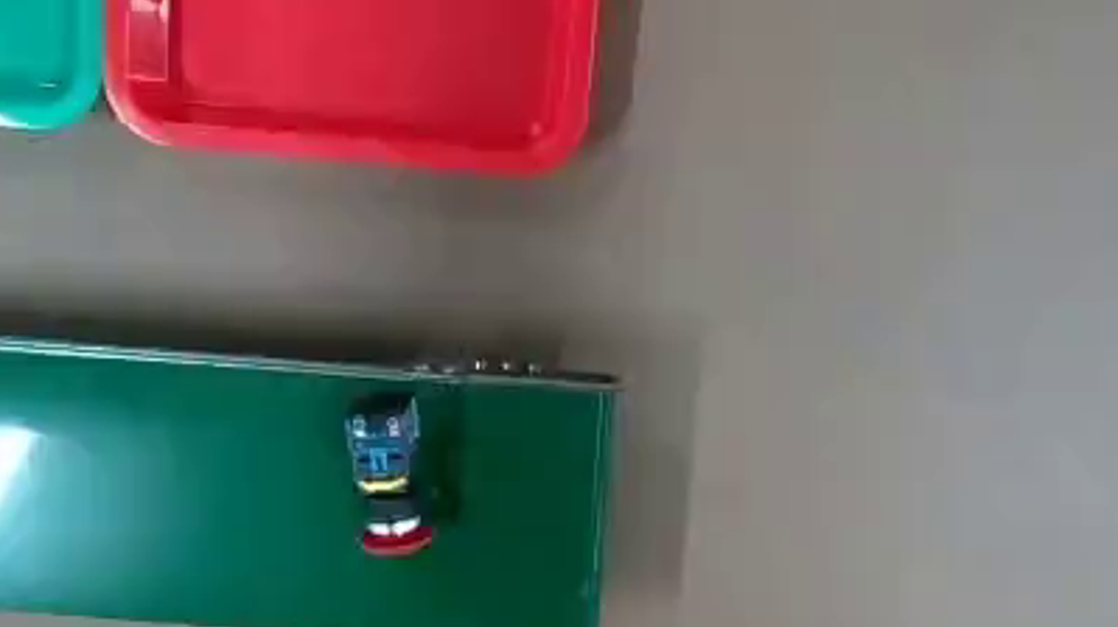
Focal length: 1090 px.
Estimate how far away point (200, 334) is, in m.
0.640
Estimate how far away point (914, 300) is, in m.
0.635
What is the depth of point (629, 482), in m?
0.655
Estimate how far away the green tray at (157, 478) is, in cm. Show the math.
Physical span ≈ 15.3 cm
Edges: (147, 621), (166, 353)
Apparent span = √((166 - 147)² + (621 - 353)²) = 269 px
Depth = focal length × physical span / apparent span = 1090 × 15.3 / 269 = 62.0 cm
